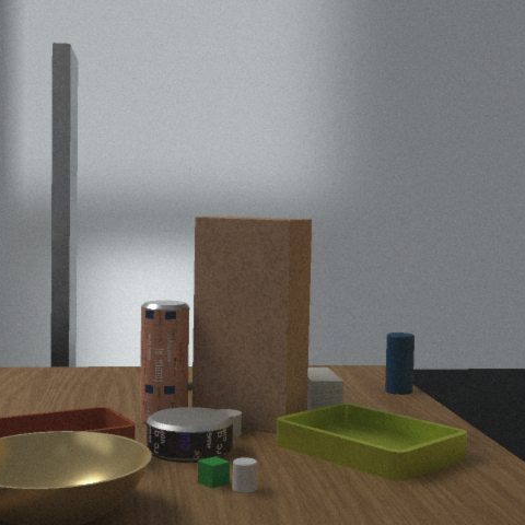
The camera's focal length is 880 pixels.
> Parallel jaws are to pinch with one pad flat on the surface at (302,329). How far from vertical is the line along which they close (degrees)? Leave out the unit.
90
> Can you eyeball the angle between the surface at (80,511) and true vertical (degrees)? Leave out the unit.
40
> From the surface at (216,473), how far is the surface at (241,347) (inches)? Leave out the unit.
8.4
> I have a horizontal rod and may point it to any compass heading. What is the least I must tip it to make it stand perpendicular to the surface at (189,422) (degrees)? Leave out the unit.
89
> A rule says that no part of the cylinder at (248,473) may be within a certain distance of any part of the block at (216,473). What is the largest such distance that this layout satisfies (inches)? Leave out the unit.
0.4
